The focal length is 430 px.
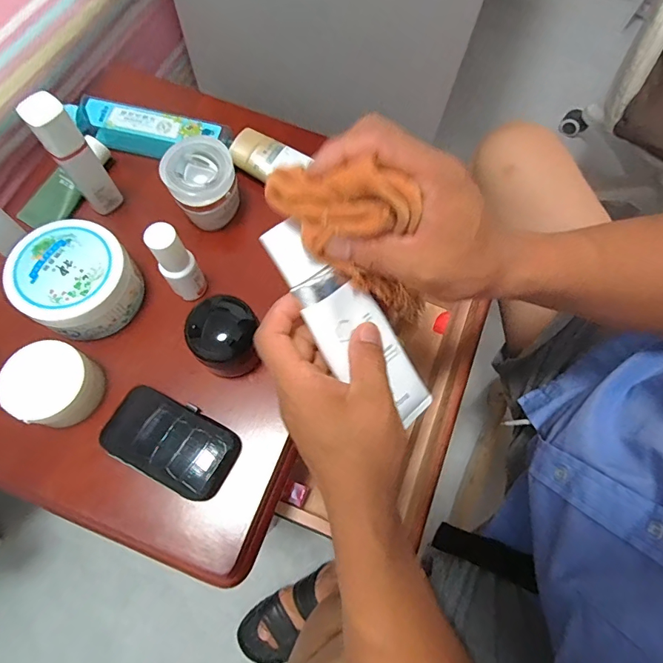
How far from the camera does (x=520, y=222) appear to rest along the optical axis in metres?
0.499

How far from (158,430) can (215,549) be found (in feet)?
0.368

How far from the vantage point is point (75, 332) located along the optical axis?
380 millimetres

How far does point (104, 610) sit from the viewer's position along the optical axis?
2.453ft

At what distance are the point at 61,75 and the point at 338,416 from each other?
562 mm

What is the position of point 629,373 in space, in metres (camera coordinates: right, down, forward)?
(0.262, 0.037, 0.377)

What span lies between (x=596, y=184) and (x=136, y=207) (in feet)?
3.366

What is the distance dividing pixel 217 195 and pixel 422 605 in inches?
14.64

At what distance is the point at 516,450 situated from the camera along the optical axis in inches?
20.62

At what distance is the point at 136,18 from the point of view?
1.844 ft

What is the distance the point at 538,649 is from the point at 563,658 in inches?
4.16

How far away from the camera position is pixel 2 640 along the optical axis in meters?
0.711

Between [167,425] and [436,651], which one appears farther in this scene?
[167,425]

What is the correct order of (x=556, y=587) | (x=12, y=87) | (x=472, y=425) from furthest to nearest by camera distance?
(x=472, y=425)
(x=12, y=87)
(x=556, y=587)

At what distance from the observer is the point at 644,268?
0.291 m

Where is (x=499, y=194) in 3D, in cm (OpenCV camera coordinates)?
(19.5, -15.9, 49.9)

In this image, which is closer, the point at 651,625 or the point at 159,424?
the point at 651,625

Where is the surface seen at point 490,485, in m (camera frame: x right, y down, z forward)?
(0.293, 0.284, 0.787)

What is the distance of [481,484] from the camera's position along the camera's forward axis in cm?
78.8

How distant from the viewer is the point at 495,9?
1316mm

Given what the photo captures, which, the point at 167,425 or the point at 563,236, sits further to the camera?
the point at 167,425

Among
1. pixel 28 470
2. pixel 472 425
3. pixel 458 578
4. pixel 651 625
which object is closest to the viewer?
pixel 651 625

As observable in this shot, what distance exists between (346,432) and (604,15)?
1.642 m
